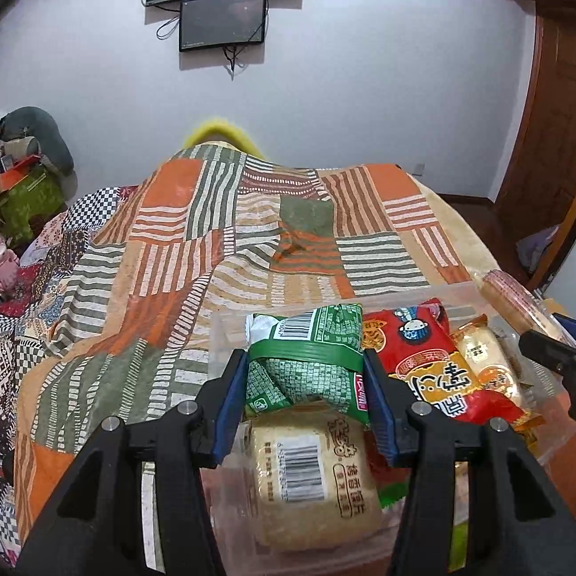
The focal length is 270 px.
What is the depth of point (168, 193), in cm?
51.0
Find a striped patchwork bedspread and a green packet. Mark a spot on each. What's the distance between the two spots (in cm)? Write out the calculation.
Striped patchwork bedspread: pixel (127, 277), depth: about 38.7 cm
Green packet: pixel (306, 356), depth: about 10.1 cm
Offset in the image plane: about 30.4 cm
Depth offset = 38.7 - 10.1 = 28.6 cm
Straight-line distance = sqrt(offset in the image plane^2 + depth offset^2) = sqrt(30.4^2 + 28.6^2) = 41.7 cm
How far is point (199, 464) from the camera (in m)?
0.061
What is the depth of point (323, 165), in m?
1.473
